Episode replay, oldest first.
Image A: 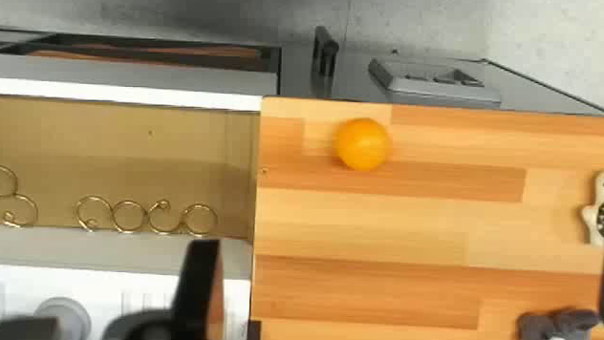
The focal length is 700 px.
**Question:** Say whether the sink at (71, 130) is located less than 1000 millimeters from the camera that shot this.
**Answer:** Yes.

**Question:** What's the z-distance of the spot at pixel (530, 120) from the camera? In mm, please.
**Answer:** Around 555 millimeters.

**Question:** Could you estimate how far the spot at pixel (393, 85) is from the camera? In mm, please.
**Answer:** Around 661 millimeters.

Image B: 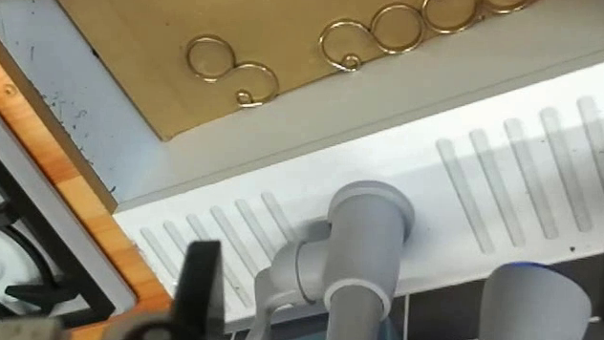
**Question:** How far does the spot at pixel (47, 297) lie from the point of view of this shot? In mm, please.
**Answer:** Around 472 millimeters.

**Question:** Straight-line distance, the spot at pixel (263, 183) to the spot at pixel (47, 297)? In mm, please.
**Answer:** Around 173 millimeters.

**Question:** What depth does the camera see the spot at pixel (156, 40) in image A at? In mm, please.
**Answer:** Around 1028 millimeters.

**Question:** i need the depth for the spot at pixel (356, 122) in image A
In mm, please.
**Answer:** Around 541 millimeters.

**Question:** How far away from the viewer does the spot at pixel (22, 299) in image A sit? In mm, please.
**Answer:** Around 616 millimeters.

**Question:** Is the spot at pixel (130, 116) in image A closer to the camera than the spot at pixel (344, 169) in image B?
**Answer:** No.

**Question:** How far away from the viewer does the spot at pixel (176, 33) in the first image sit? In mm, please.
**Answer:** Around 1115 millimeters.

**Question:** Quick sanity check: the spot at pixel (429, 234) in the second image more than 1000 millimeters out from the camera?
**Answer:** No.

